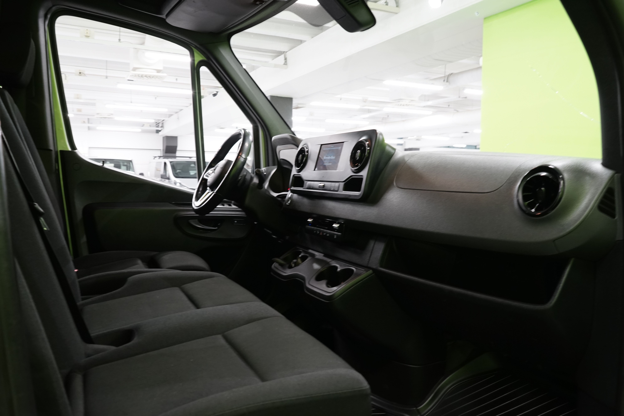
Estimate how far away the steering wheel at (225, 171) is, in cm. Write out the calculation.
Opposite edges: (250, 133), (195, 212)
Real span ≈ 38.4 cm
Span in pixels = √((250 - 195)² + (212 - 133)²) = 96 px
Focal length ≈ 480 px
Depth = focal length · real span / span in pixels = 480 · 38.4 / 96 = 192.0 cm
